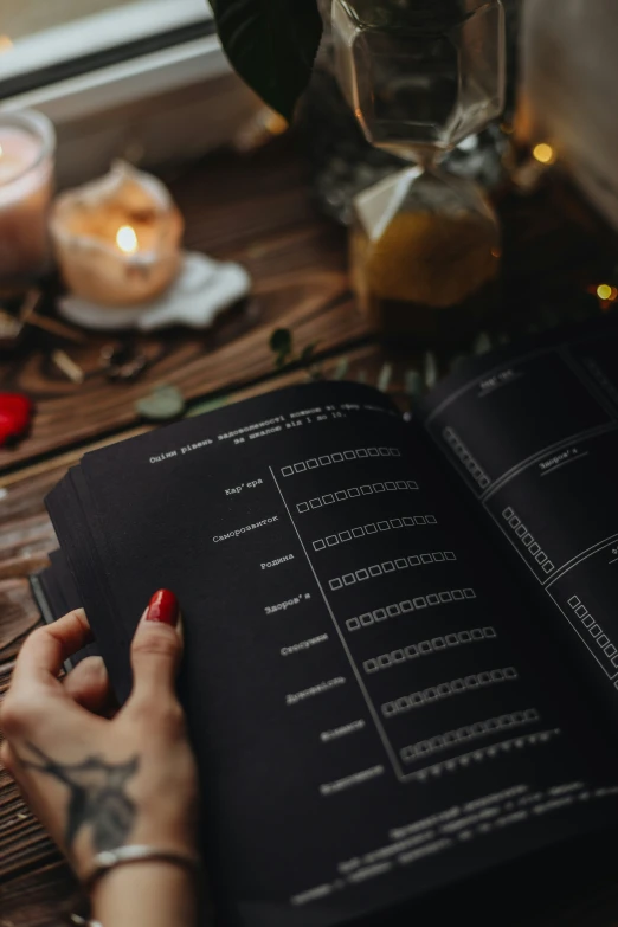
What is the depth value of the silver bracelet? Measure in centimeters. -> ~77.8 cm
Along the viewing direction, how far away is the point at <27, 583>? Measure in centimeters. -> ~100.0 cm
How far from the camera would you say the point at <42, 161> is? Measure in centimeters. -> ~113.9 cm
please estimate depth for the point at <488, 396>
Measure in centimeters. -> ~98.9 cm
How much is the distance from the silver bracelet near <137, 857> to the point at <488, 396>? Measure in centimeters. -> ~40.5 cm
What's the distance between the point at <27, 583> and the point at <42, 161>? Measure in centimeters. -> ~35.8 cm
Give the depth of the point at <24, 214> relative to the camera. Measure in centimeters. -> ~115.3 cm
